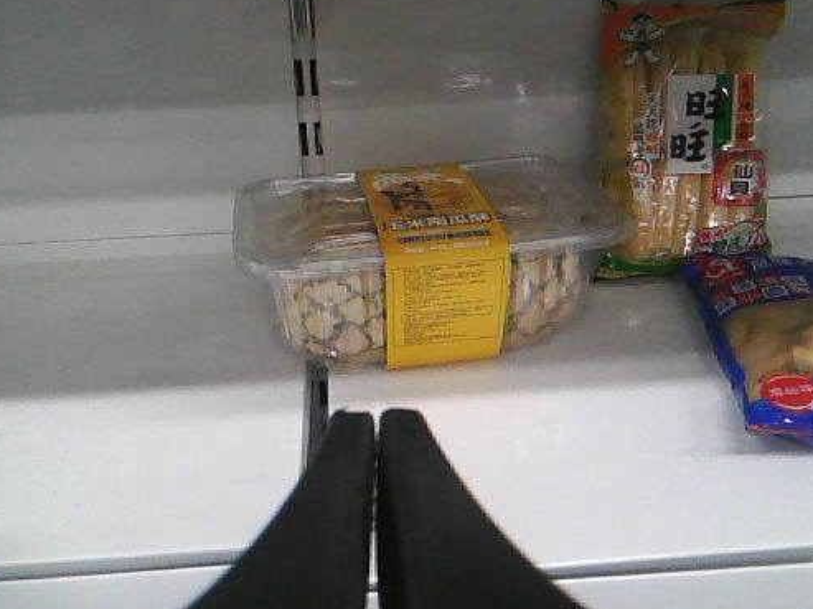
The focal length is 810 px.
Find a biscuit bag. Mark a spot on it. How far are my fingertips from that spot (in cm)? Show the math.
Where the fingertips would meet: at (372, 467), depth ~ 12.0 cm
Biscuit bag: at (683, 160), depth ~ 59.0 cm
Ahead = object depth - fingertip depth = 59.0 - 12.0 = 47.0 cm
Right of the fingertips ~ 22.4 cm
Down from the fingertips ~ -10.4 cm
Total distance = sqrt(ahead**2 + right**2 + down**2) = sqrt(47.0**2 + 22.4**2 + (-10.4)**2) = 53.1 cm
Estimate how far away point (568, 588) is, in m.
0.37
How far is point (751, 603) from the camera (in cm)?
37.3
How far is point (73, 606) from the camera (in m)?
0.38
